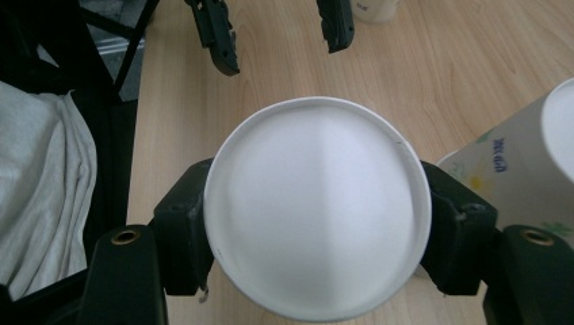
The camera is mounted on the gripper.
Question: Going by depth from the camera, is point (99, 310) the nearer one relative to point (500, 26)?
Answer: yes

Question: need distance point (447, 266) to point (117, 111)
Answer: 41.6 cm

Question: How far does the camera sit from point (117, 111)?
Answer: 38.3 cm

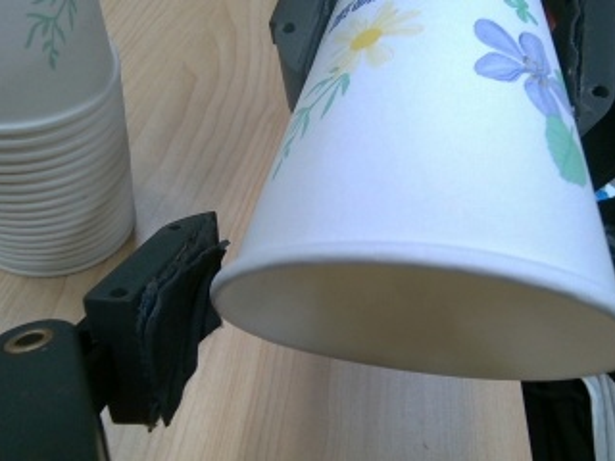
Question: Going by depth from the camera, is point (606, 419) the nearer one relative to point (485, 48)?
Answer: no

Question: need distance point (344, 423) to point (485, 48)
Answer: 18.4 cm

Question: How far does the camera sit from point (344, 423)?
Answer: 20.0 cm

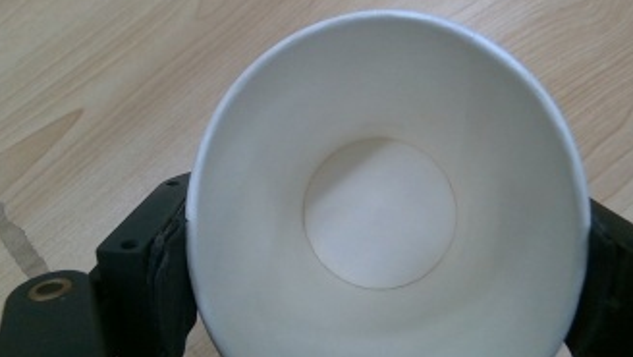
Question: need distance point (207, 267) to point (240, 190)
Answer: 2.0 cm

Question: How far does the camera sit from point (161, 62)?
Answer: 18.2 cm

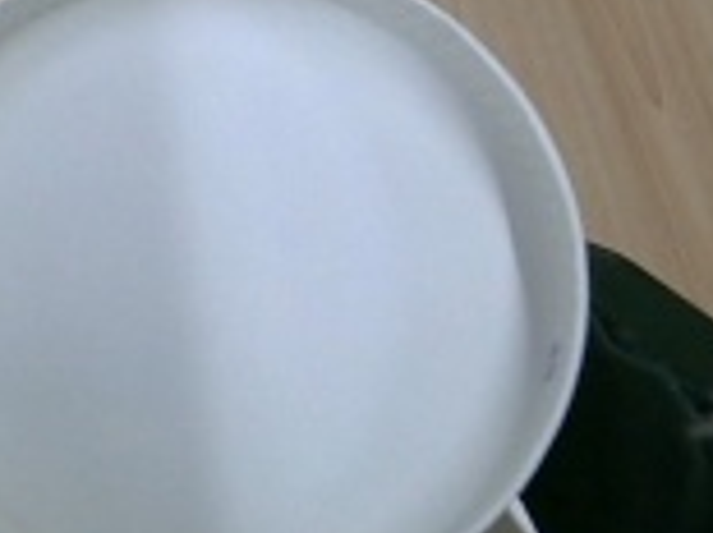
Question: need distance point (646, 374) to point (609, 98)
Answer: 36.9 cm

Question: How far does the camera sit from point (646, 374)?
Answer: 8.0 cm

